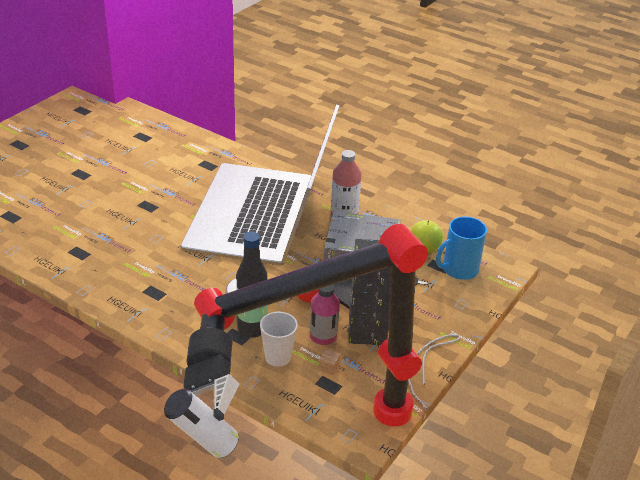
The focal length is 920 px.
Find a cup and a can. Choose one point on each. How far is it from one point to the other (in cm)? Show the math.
Cup: at (278, 337), depth ~ 169.6 cm
Can: at (201, 423), depth ~ 141.1 cm
Gap in the image plane ~ 14.7 cm
Depth gap = 169.6 - 141.1 = 28.5 cm
Distance = sqrt(gap in the image plane**2 + depth gap**2) = sqrt(14.7**2 + 28.5**2) = 32.1 cm
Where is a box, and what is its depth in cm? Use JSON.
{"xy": [369, 304], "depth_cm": 174.9}
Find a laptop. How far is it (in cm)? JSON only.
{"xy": [251, 209], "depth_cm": 213.2}
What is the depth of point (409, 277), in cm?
144.4
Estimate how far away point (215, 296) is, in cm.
160.6
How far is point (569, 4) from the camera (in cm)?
523.4
